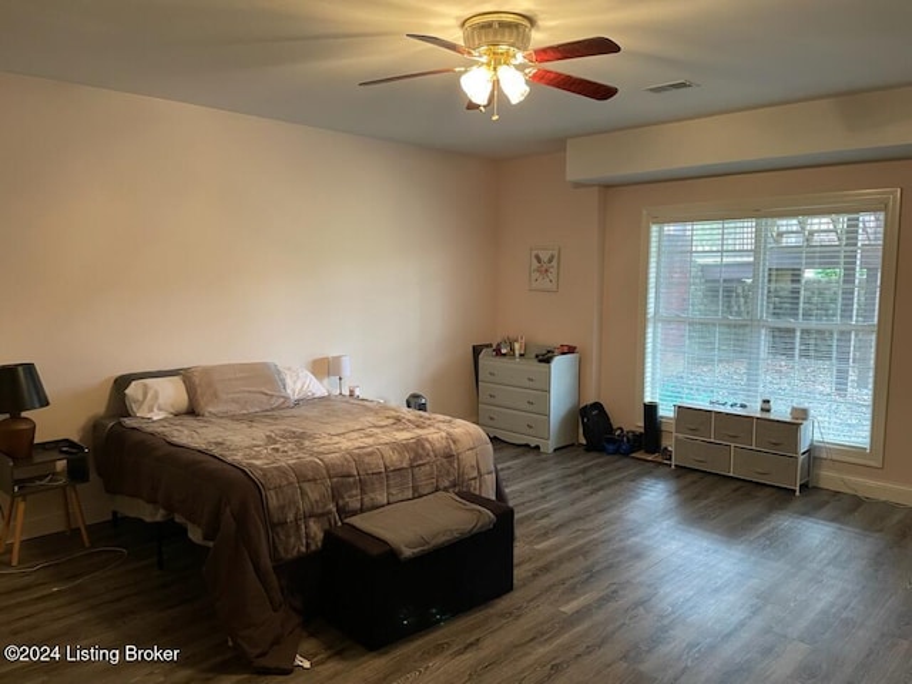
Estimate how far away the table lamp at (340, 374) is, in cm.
516.4
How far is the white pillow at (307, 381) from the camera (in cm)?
468.4
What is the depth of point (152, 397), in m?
4.000
